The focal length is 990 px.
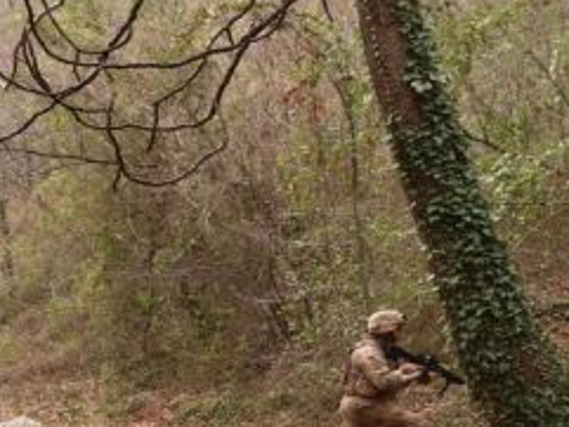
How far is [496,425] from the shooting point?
8380 millimetres

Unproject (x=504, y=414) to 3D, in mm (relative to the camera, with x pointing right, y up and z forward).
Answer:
(1900, -1733, 8316)

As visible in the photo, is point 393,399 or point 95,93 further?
point 95,93

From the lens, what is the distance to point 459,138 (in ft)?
28.4

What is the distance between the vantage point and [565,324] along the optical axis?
42.1ft

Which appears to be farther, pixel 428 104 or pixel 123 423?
pixel 123 423

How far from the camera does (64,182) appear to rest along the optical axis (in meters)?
17.7

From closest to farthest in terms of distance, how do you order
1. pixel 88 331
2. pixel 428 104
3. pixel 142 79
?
pixel 428 104 < pixel 142 79 < pixel 88 331

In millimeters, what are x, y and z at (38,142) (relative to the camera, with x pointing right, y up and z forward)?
(-4649, 1320, 19315)

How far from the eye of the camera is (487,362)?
8.42 metres

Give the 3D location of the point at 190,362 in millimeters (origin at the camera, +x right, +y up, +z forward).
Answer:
(-1638, -2603, 17203)

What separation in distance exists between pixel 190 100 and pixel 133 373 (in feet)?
18.7

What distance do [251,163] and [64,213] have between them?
4400 mm

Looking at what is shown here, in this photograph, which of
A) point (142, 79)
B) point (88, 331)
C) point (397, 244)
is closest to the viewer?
point (397, 244)

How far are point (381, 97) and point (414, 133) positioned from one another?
1.49 ft

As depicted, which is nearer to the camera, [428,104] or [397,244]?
[428,104]

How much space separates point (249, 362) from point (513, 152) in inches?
246

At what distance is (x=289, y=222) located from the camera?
14.8 metres

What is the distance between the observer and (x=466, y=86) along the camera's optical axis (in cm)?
1382

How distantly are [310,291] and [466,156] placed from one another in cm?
572

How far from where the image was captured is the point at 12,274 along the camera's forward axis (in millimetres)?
18939

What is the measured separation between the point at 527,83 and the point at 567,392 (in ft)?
22.5

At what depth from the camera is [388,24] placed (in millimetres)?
8704
